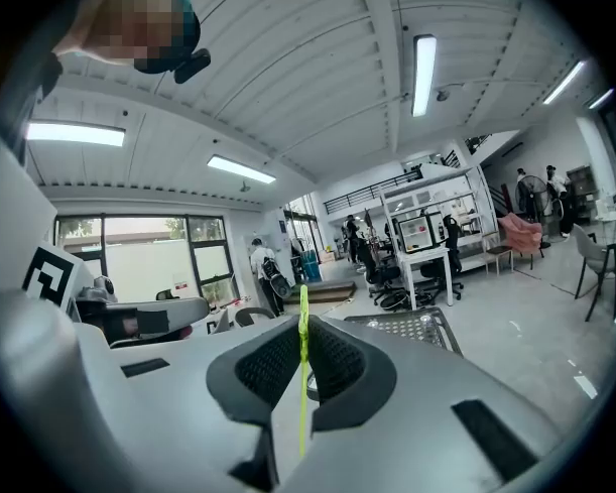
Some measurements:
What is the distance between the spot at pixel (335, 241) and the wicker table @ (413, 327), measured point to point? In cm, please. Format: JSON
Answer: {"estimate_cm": 599.0}
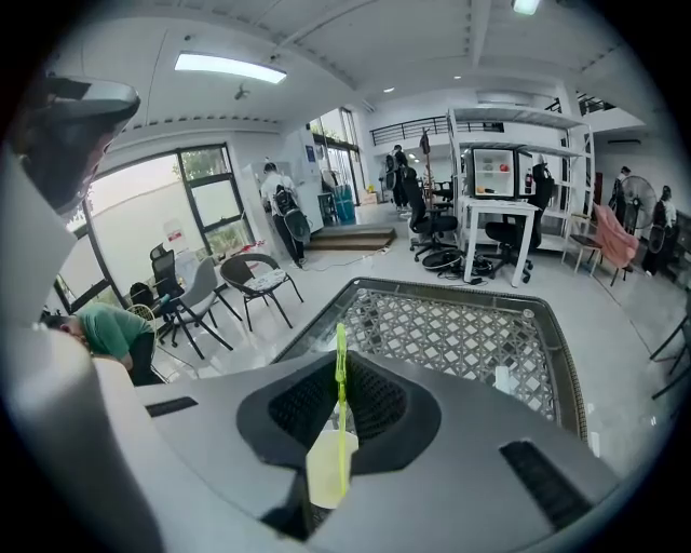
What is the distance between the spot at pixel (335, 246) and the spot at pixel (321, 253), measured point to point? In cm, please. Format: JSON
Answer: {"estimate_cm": 27.3}
